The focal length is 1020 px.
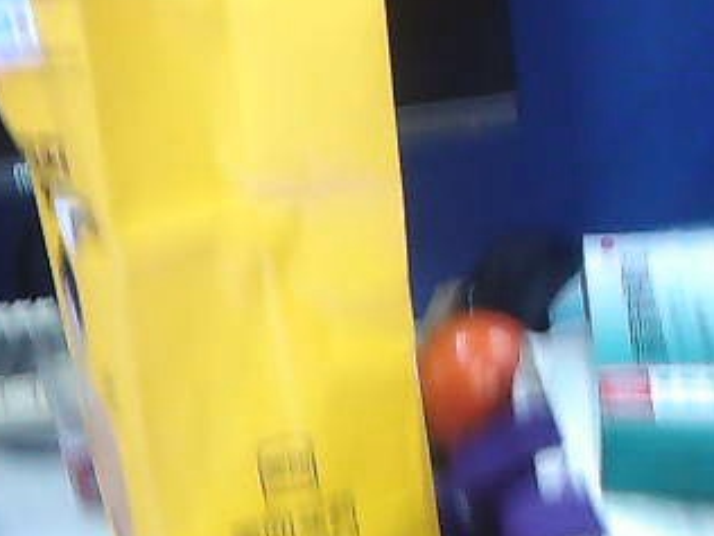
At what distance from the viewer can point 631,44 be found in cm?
67.7

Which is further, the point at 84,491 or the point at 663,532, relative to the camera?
the point at 84,491

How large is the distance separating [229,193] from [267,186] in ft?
0.041

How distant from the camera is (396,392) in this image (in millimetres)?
350

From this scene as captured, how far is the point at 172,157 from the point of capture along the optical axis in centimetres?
30.5

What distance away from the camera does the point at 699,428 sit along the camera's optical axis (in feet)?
1.256

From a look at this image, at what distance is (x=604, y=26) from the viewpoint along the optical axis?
67.6 cm

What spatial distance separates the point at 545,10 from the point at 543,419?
1.080 feet

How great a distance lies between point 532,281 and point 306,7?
353mm

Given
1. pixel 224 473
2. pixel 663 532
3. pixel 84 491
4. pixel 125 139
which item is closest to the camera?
pixel 125 139

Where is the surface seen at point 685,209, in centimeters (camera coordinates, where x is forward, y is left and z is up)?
(71.1, -22.3, 4.0)

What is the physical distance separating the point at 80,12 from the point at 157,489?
0.147 meters

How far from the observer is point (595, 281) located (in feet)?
1.557

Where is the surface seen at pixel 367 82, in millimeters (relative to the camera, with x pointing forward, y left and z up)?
(326, -3, 59)

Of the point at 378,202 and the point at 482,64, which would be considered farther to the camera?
the point at 482,64

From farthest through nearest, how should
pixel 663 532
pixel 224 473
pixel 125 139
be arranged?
1. pixel 663 532
2. pixel 224 473
3. pixel 125 139

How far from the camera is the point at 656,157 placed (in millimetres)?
702

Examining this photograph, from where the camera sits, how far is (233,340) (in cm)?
32.2

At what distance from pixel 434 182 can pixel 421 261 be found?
6.2 centimetres

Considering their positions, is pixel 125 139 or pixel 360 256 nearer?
pixel 125 139

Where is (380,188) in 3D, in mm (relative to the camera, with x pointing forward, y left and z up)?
(335, -8, 26)

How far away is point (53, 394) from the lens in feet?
2.163

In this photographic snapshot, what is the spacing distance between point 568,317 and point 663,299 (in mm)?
160
